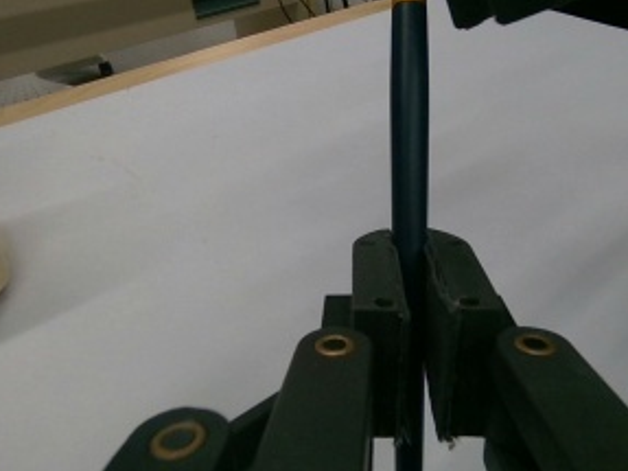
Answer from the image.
How far would I have to move to get from the point at (410, 123) to the spot at pixel (141, 16) in a straight line? Answer in a sentence.
The point at (410, 123) and the spot at pixel (141, 16) sit about 146.5cm from each other.

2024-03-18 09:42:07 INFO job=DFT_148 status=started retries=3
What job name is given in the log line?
DFT_148

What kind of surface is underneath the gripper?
A pale tabletop with a wooden edge

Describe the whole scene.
A black two-fingered gripper with brass-coloured rings at its joints is closed around a dark, slender rod. Below it is a pale, mostly empty surface with soft shadows and a wooden edge along the far side. A small part of a cream-coloured object shows at the left edge, and some cables are visible in the background.

In terms of distance from the camera, by what margin does the spot at pixel (620, 69) exceed the spot at pixel (412, 215)? Answer in a sentence.
From the camera, the spot at pixel (620, 69) is more distant than the spot at pixel (412, 215) by 26.6cm.

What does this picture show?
It shows a black robotic gripper holding a dark, slender rod upright in the frame.

